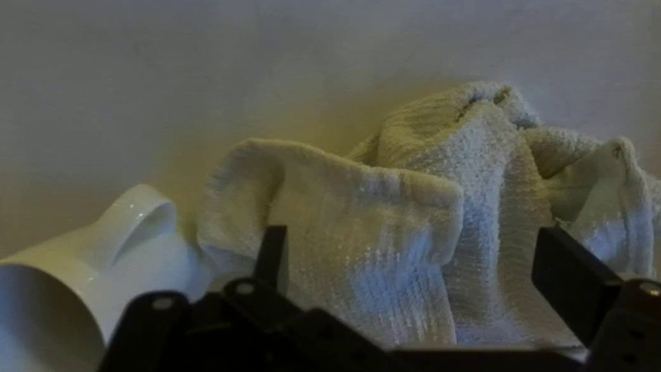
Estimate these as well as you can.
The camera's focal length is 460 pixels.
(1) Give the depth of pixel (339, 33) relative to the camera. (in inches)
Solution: It's roughly 9.9 in from the lens.
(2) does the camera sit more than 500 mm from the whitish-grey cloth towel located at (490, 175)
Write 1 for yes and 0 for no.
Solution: 0
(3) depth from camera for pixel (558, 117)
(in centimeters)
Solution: Approximately 23.8 cm.
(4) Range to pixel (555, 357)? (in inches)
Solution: I'd estimate 3.7 in.
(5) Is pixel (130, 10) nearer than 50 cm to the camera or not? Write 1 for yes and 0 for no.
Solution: 1
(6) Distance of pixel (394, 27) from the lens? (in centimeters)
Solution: 24.3 cm or so.
